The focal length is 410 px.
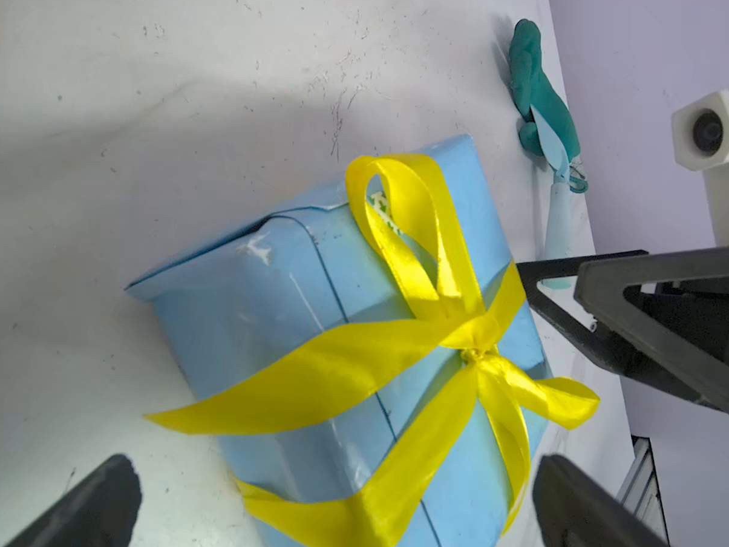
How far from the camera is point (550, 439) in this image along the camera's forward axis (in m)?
0.40

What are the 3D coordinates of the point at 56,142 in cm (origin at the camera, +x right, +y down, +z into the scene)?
(-10.7, -4.3, 13.4)

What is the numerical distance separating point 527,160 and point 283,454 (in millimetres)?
411

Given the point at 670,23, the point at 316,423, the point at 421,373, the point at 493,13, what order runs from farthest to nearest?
the point at 670,23 > the point at 493,13 > the point at 421,373 > the point at 316,423

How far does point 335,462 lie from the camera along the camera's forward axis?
0.12 m

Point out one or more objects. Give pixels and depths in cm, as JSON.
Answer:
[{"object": "yellow bow", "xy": [475, 342], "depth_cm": 15.2}]

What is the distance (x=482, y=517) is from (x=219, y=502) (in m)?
0.10

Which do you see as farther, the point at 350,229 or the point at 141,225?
the point at 141,225

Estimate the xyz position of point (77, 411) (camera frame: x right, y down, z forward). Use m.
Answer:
(-0.095, 0.042, 0.132)

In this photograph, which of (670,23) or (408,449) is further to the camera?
(670,23)

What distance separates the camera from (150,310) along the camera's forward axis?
0.498 feet

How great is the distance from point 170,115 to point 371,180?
94 mm

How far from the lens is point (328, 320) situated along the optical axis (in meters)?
0.12

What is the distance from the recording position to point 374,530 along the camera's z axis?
0.382ft

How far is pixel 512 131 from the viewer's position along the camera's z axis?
1.406 ft

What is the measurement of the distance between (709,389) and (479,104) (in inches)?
11.45

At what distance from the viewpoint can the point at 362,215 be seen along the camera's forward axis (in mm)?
129

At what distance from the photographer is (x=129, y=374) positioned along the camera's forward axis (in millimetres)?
144
